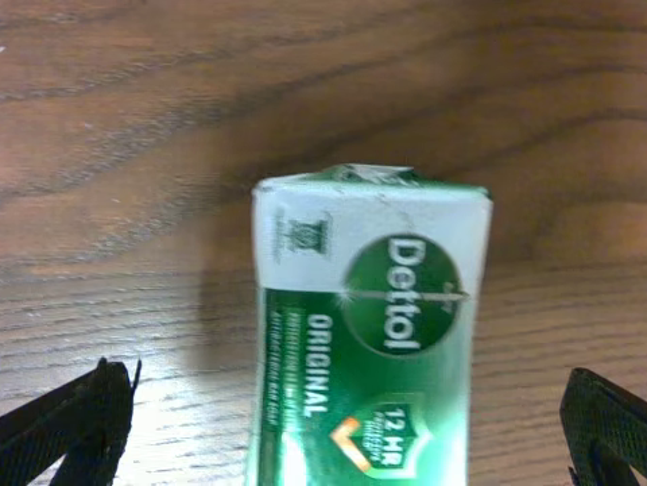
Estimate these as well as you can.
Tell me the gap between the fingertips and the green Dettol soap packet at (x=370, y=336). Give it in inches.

0.6 in

